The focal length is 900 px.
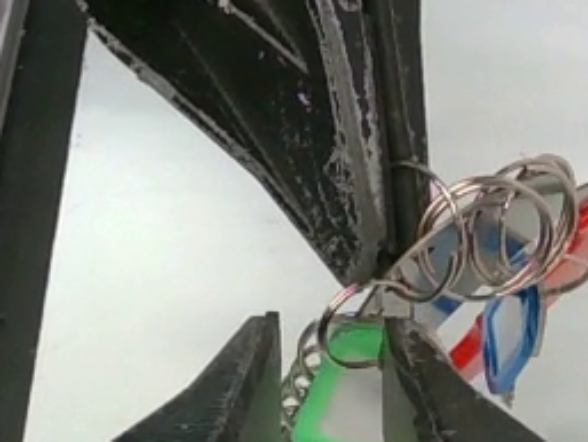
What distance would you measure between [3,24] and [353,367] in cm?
36.0

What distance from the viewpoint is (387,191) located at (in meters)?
0.151

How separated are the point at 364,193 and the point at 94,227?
0.276m

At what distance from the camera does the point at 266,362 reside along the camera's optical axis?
0.127 metres

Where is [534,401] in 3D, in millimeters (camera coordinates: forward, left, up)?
(368, -100, -76)

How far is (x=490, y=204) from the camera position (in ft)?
0.486

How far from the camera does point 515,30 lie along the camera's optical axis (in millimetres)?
470

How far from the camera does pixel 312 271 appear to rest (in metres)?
0.396

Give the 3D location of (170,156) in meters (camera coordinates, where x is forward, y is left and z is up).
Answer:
(0.425, 0.058, 0.030)

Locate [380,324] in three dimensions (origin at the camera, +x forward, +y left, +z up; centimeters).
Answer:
(15.4, -1.5, -1.8)

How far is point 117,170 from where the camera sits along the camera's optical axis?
16.58 inches

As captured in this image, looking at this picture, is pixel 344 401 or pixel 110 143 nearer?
pixel 344 401

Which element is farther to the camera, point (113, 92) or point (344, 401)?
point (113, 92)

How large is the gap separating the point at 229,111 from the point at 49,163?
0.918ft

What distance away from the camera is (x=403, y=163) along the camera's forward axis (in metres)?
0.151

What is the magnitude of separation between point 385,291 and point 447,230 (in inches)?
0.59

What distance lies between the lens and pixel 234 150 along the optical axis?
16.9cm

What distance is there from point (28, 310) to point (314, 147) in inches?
10.46

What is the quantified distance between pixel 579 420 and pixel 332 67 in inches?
10.54

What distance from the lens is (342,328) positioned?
15.7 centimetres
